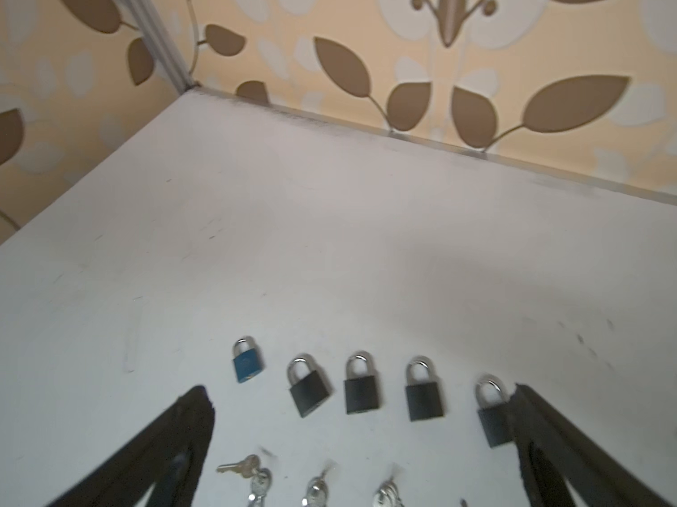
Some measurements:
### What's the distance from my viewpoint to the key at [247, 466]?
A: 27.8 cm
B: 16.9 cm
A

### What's the distance from my viewpoint to the blue padlock at [247, 362]?
A: 15.4 cm
B: 3.5 cm
C: 32.5 cm
D: 7.3 cm
C

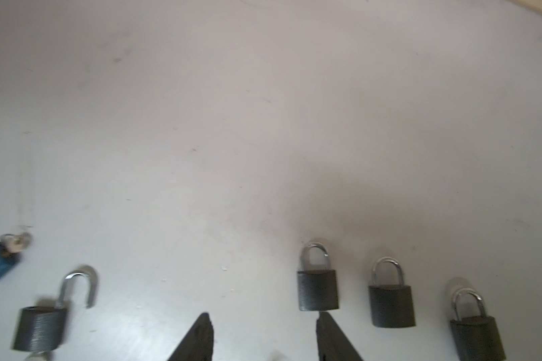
### What's the distance from my viewpoint to the small blue padlock at [2, 259]?
A: 19.5 cm
B: 33.8 cm
A

### What's the distance from my viewpoint to the black padlock at [390, 298]?
A: 18.0 cm
B: 8.2 cm
C: 12.1 cm
A

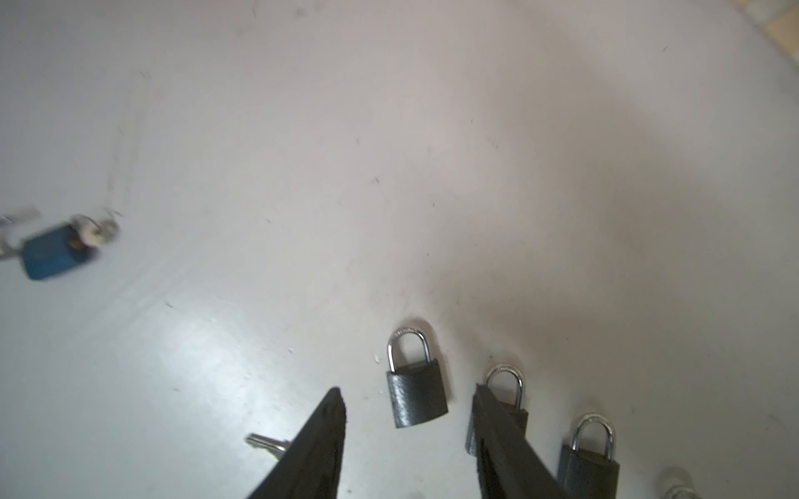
### What's the distance from my viewpoint to the black padlock at [417, 394]?
A: 16.3 cm
B: 10.8 cm
A

